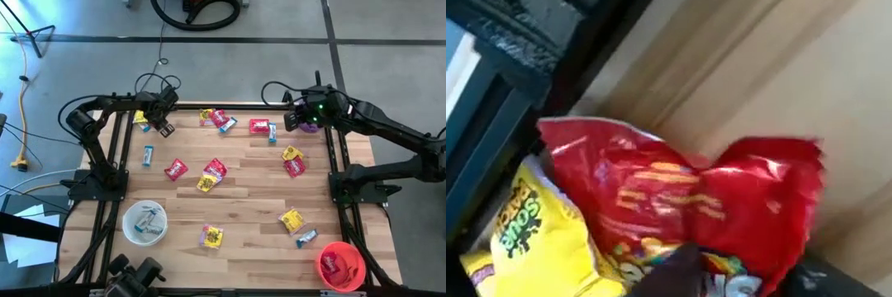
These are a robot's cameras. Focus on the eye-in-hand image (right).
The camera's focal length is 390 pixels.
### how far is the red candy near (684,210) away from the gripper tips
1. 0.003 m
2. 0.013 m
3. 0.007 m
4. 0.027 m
4

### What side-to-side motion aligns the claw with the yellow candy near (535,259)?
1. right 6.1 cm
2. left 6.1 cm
2

